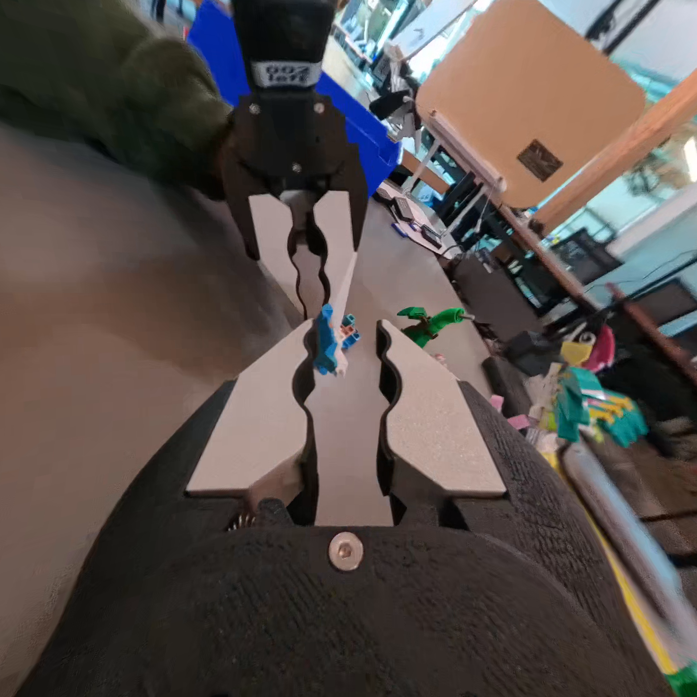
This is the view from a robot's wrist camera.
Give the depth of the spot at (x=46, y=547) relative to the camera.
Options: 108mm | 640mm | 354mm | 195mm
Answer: 108mm
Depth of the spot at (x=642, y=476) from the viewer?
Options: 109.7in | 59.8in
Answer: 109.7in
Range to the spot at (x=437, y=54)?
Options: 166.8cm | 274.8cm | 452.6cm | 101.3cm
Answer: 452.6cm
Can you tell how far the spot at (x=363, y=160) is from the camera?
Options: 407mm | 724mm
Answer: 407mm
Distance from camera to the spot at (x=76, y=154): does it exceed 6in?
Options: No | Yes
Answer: Yes
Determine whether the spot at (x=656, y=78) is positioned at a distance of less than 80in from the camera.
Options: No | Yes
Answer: No
